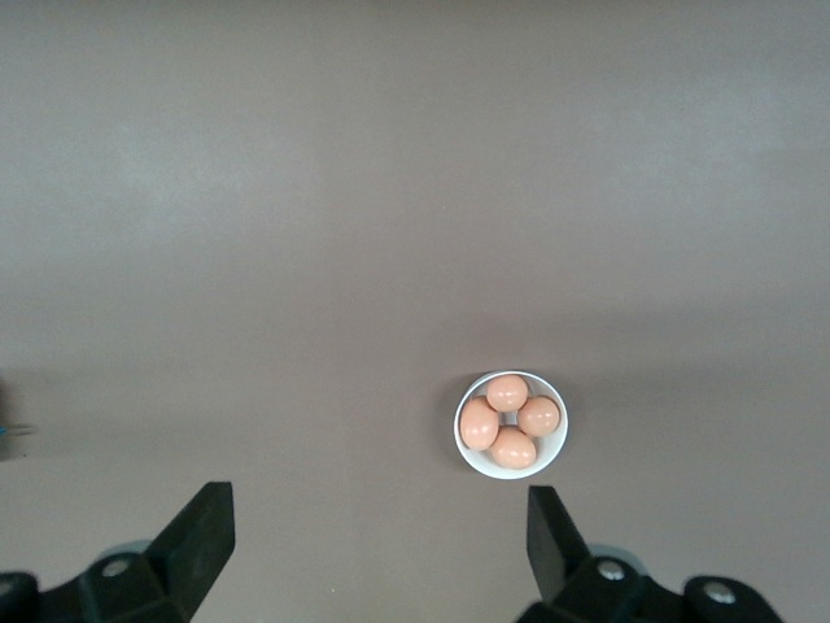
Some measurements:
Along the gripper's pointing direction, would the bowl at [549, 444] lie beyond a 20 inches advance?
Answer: no
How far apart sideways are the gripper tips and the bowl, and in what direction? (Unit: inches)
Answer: 6.0 inches to the right
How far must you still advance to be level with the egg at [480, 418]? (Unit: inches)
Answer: 13.7 inches
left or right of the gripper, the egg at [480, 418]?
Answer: right
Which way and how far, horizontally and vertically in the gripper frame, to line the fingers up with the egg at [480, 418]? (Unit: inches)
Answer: 3.1 inches to the right; 3.5 inches down
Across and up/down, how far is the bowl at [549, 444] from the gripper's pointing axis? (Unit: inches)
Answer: 6.0 inches to the right; 4.7 inches down
